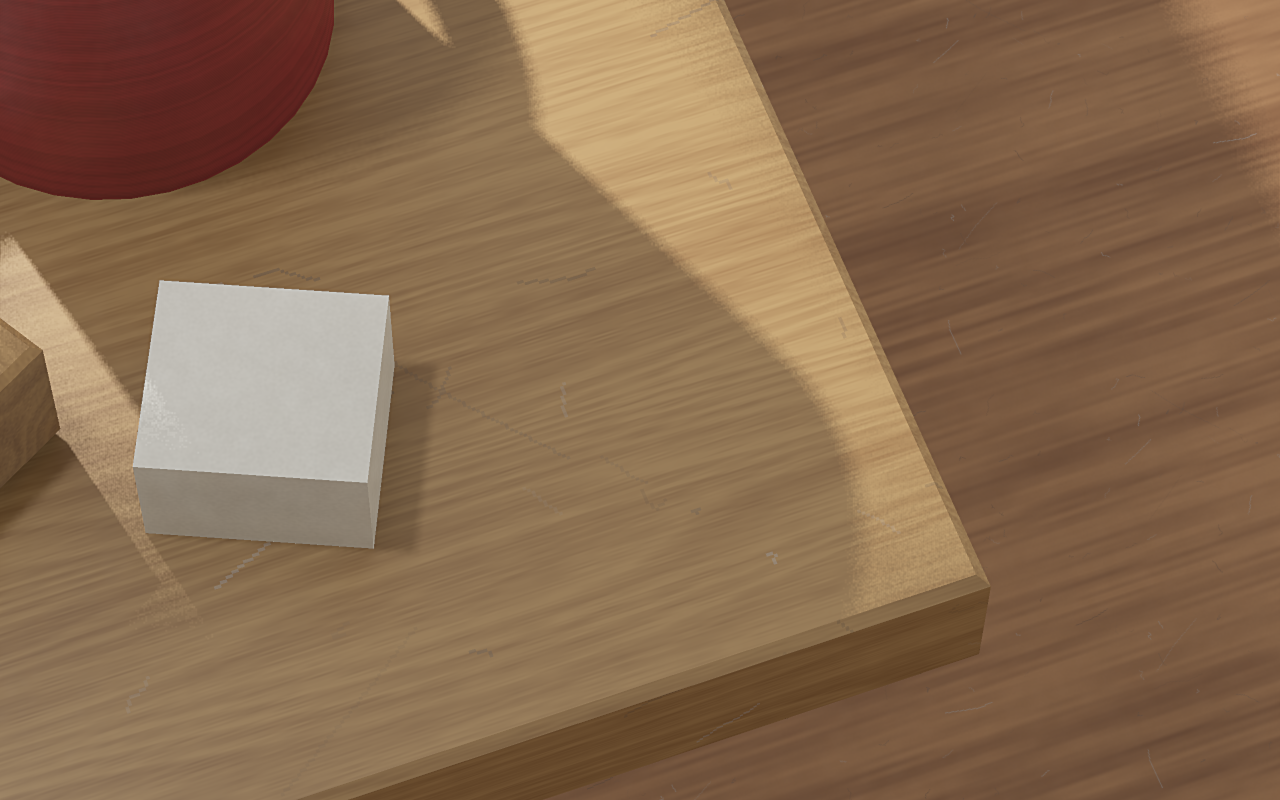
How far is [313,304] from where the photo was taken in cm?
72.4

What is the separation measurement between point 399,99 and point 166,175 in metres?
0.04

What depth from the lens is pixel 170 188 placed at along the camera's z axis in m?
0.76

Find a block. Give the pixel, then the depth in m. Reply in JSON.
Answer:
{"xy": [265, 414], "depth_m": 0.714}

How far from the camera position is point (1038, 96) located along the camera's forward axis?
1.54m

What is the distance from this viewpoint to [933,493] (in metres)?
0.73

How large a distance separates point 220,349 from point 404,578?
0.05 m

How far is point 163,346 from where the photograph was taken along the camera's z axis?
2.362 feet

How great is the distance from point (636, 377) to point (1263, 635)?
725mm

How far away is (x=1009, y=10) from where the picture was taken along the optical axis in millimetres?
1553

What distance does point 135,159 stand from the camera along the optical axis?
750mm

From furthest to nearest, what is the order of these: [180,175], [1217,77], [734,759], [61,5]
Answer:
1. [1217,77]
2. [734,759]
3. [180,175]
4. [61,5]

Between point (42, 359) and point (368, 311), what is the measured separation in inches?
2.11

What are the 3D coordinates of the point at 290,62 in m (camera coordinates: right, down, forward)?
(-0.060, -0.058, 0.755)

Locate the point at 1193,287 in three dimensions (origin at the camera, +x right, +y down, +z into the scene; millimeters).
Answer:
(188, -38, 1499)

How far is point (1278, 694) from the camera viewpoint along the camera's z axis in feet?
4.67

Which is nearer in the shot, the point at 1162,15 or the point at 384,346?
the point at 384,346

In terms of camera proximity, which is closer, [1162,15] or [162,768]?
[162,768]
